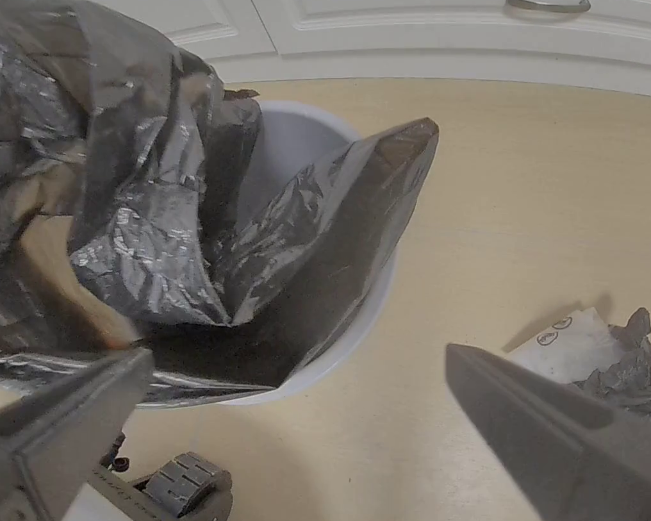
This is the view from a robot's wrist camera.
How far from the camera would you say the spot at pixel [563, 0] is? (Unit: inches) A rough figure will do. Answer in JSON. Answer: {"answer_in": 11}
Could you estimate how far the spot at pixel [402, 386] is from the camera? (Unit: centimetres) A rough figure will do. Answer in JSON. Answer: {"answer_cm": 40}
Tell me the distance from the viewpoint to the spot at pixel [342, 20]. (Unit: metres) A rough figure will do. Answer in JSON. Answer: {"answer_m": 0.39}
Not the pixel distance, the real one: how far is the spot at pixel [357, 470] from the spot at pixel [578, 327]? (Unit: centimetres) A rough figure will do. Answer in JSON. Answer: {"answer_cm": 30}
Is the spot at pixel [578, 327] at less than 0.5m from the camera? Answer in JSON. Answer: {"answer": true}
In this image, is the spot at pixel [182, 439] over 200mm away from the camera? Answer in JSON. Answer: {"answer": true}
